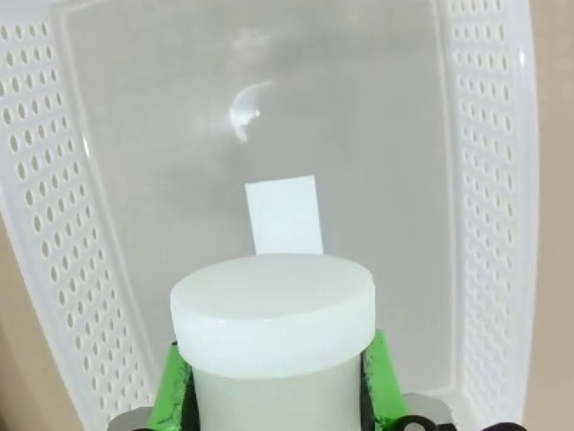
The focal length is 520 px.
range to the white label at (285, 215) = 10.6 inches
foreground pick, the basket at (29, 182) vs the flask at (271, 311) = The flask
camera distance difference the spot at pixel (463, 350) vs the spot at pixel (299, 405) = 6.8 inches
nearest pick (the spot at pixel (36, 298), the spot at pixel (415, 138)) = The spot at pixel (36, 298)
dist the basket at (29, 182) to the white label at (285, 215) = 5.0 inches
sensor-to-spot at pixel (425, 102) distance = 9.9 inches
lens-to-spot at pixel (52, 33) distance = 9.0 inches
